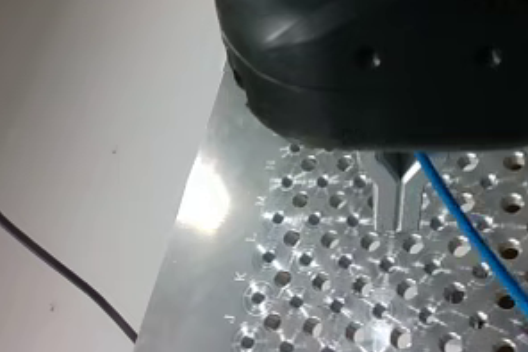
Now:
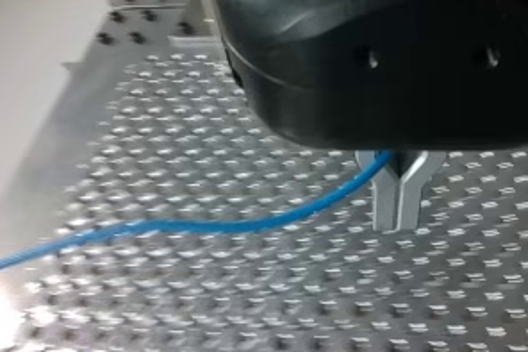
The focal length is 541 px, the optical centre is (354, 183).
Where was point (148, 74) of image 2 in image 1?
out of view
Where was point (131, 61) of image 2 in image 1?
out of view
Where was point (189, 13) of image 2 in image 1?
out of view
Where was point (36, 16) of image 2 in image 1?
out of view
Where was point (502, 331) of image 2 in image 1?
out of view
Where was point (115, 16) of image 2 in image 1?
out of view
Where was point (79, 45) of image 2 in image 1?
out of view
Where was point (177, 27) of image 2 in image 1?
out of view
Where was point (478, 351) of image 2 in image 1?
out of view
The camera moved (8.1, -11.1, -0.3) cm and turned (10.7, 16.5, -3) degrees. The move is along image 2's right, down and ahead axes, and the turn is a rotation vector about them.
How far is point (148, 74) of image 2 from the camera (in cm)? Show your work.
Same point in image 1: out of view, so can't triangulate
Depth by eye ≈ 43.2 cm
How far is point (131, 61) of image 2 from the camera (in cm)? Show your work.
Same point in image 1: out of view, so can't triangulate
Depth by eye ≈ 44.1 cm
